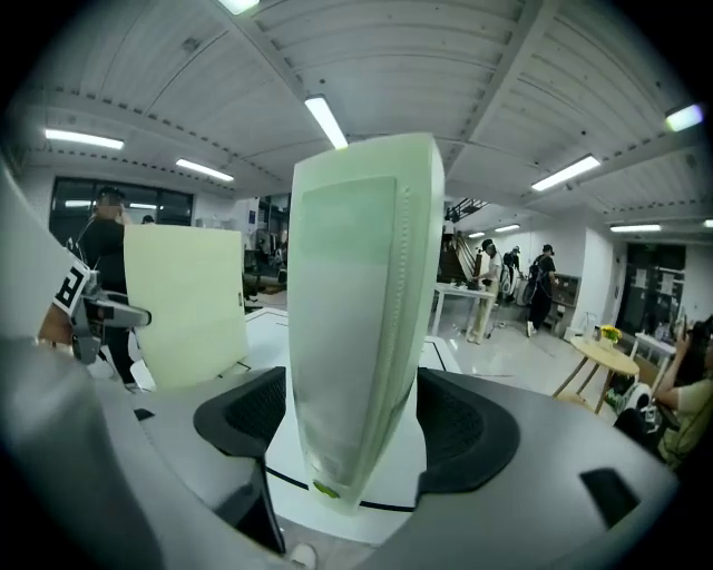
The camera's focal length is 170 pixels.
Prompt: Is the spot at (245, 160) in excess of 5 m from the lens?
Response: No

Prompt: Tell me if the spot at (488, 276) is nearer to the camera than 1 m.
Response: No

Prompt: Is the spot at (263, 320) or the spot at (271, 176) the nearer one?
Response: spot at (263, 320)

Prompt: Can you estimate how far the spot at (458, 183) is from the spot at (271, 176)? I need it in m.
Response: 4.16

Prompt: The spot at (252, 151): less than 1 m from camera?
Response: No

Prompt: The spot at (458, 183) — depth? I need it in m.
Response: 2.89

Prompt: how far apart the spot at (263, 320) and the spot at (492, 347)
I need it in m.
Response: 2.87

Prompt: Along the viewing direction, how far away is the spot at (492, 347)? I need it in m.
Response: 1.99

